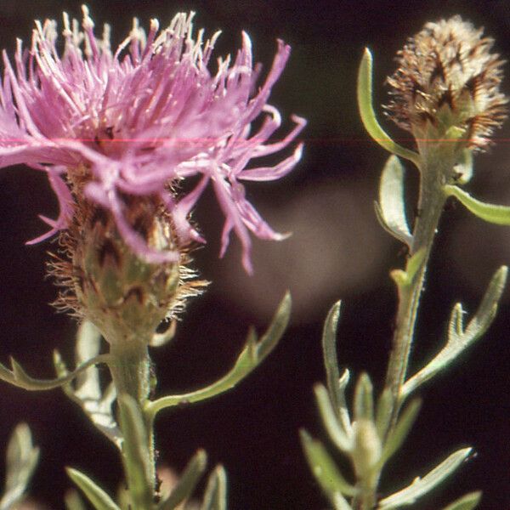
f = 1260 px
the point at column 11, row 142 range from camera	10 cm
measured distance the green leaf located at column 240, row 367 to the point at column 456, row 79	3 cm
the point at column 456, row 79 distance to camera	10 cm
the green leaf located at column 240, row 367 range from camera	9 cm
